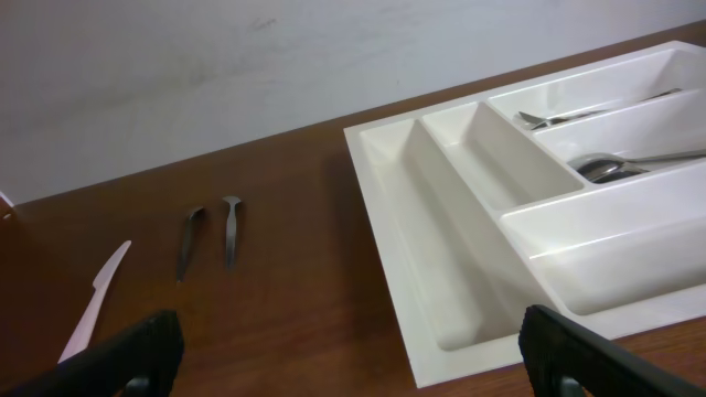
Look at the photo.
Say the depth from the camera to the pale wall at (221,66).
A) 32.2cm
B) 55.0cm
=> B)
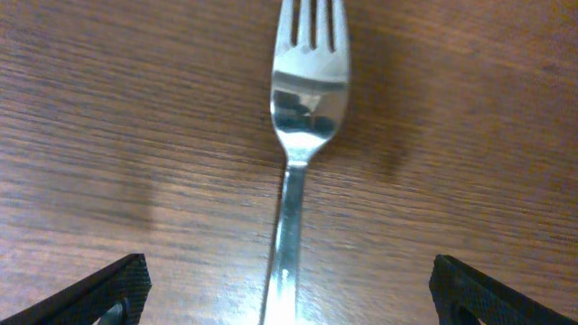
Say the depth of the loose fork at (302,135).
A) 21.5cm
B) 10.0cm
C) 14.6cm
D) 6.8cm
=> B)
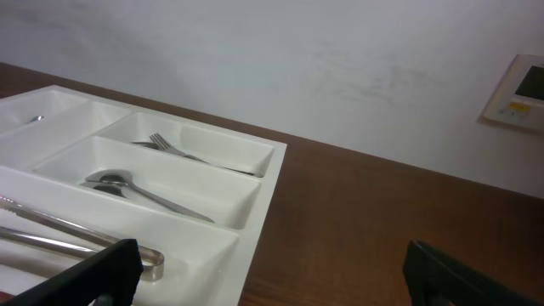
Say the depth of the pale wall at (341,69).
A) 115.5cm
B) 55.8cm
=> B)
